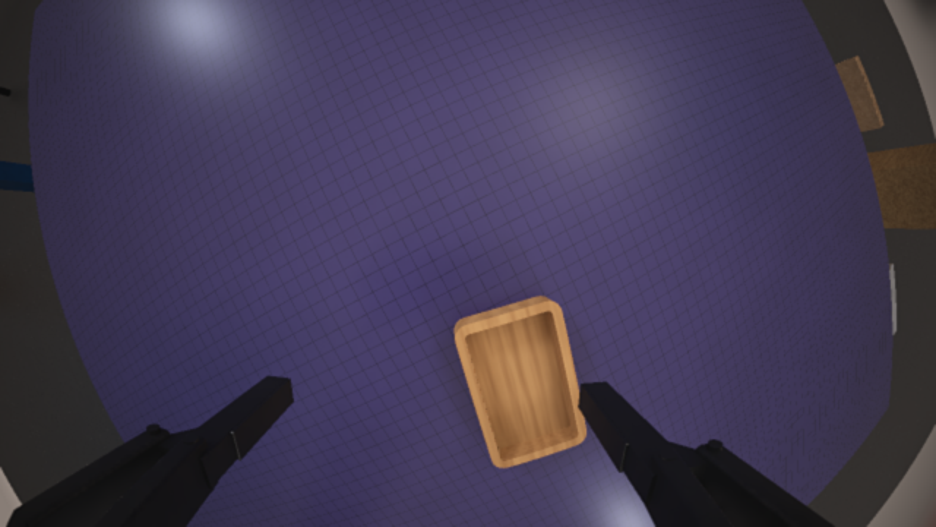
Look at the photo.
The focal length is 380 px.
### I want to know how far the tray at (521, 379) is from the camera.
9.3 inches

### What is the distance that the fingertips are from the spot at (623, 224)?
6.9 inches

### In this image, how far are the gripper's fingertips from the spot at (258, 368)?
6.6 inches

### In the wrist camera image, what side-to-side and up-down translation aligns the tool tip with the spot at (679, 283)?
6.6 inches to the right, 0.9 inches up

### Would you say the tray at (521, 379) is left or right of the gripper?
Right

